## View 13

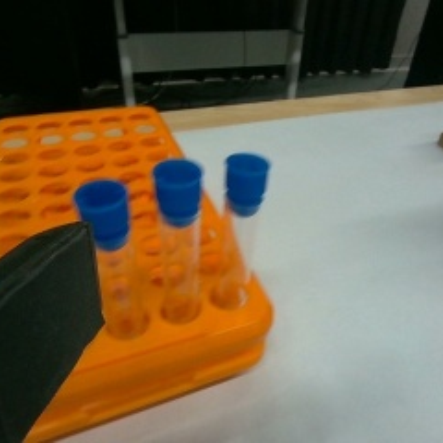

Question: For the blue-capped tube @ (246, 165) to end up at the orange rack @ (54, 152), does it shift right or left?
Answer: left

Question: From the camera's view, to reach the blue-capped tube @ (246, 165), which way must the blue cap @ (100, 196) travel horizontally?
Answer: right

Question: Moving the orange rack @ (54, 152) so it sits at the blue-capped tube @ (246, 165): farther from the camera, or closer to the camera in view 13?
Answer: closer

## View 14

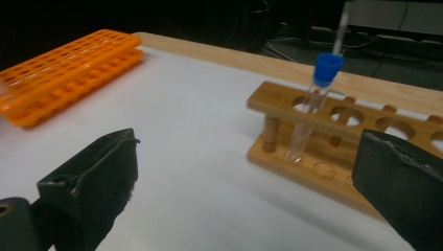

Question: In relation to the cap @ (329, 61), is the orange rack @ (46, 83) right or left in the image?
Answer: left

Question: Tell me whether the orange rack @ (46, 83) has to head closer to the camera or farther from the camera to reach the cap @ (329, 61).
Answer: closer

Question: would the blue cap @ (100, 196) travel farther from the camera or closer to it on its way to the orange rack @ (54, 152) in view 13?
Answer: farther

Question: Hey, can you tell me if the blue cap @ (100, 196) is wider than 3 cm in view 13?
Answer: no

